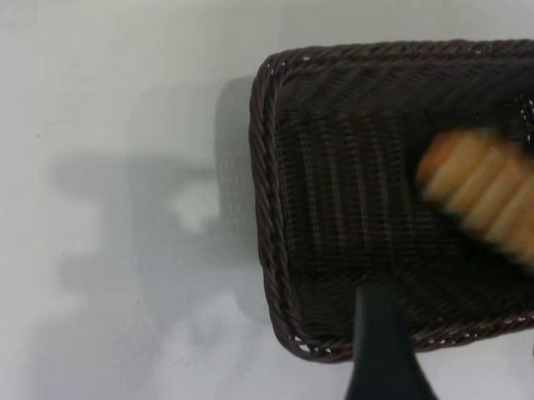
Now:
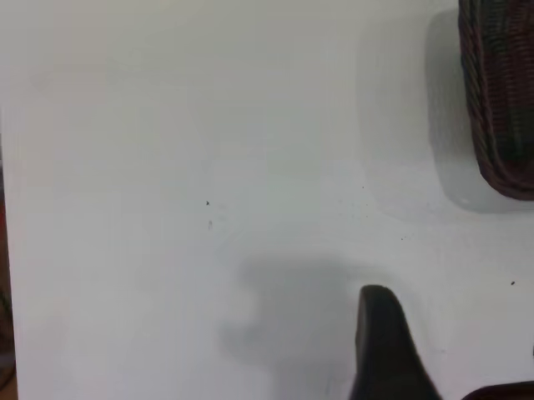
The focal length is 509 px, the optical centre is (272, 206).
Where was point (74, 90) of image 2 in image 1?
out of view
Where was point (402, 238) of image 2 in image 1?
[184, 366]
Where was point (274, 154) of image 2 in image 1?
[7, 262]
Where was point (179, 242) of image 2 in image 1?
out of view
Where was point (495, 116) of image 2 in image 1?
[293, 217]
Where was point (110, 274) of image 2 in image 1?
out of view
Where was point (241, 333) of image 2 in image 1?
out of view
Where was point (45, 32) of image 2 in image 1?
out of view
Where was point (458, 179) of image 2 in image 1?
[251, 289]
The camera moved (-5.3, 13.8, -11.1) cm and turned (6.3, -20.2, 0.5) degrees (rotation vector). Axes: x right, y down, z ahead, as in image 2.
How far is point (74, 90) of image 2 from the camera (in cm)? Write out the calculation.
Match in image 1: out of view, so can't triangulate
Depth by eye ≈ 54.9 cm
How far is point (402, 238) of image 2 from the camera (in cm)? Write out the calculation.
Match in image 1: (184, 366)
Lens distortion: small
With the camera's turn undone = (184, 366) rotated by (-6.3, 20.2, -0.5) degrees = (367, 431)
Disparity in y = 431 - 238 = 193 px
Pixels from centre = 431 - 206 = 225 px
Depth = (focal length · move down - pixels from centre · move ahead) / disparity = (509 · 13.8 - 225 · (-11.1)) / 193 = (7024.2 - (-2497.5)) / 193 = 9521.7 / 193 = 49.3 cm
